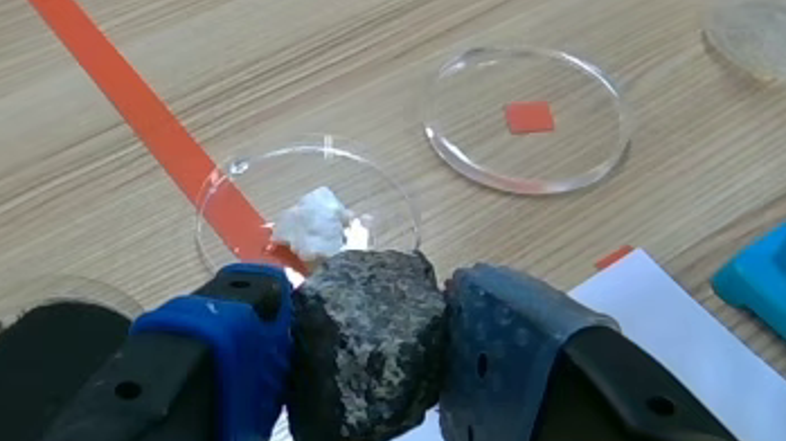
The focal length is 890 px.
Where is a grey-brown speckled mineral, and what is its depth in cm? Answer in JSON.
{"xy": [365, 372], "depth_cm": 13.4}
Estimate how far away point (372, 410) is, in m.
0.136
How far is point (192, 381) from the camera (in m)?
0.108
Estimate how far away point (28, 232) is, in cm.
36.5
